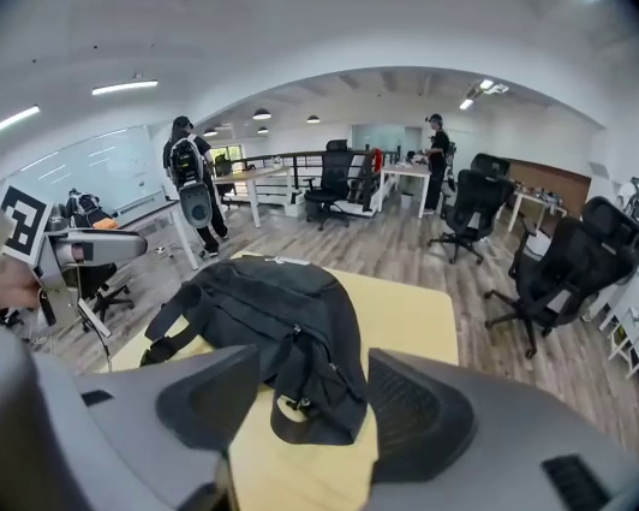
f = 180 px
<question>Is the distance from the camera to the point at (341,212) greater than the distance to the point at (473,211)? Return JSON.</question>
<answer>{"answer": true}</answer>
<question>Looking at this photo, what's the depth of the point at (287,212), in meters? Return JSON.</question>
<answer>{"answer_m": 3.01}</answer>
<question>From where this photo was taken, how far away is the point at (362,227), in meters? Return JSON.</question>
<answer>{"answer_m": 2.52}</answer>
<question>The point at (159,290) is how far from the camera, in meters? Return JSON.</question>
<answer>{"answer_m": 1.58}</answer>
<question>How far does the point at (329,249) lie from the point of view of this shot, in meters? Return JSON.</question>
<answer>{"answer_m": 2.05}</answer>
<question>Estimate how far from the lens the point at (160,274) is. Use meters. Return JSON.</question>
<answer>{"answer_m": 1.83}</answer>
